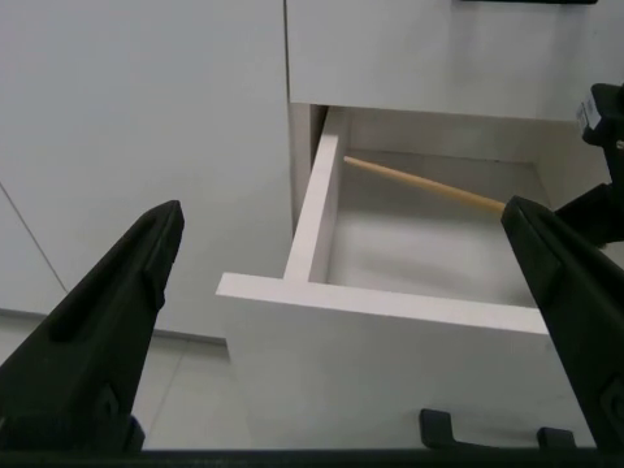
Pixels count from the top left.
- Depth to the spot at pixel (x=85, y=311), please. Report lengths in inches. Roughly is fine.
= 3
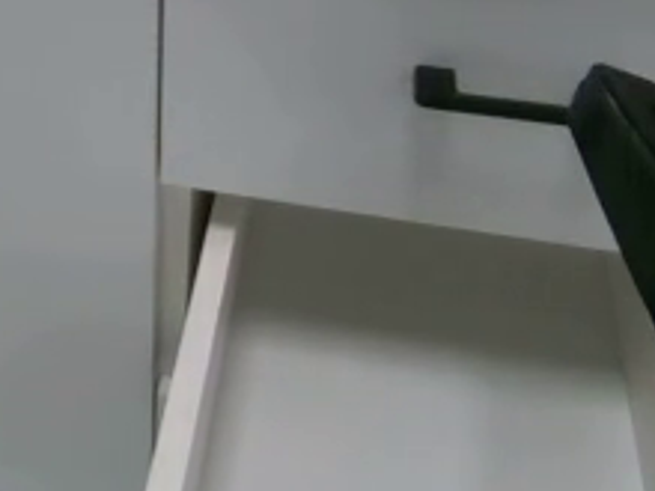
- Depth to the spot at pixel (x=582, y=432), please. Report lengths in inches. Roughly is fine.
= 29
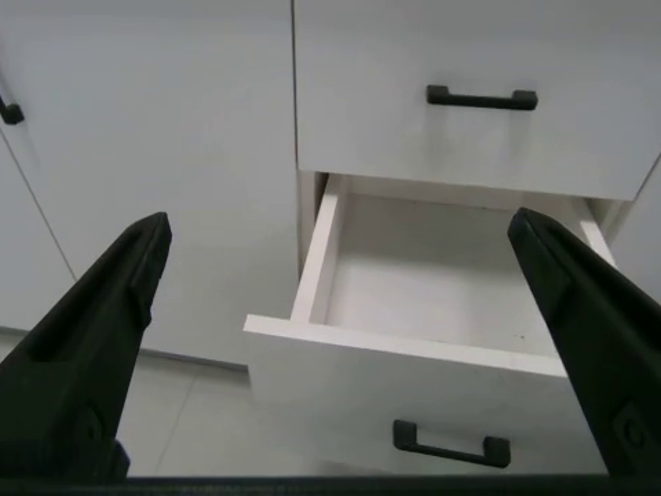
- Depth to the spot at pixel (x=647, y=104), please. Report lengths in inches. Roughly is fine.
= 18
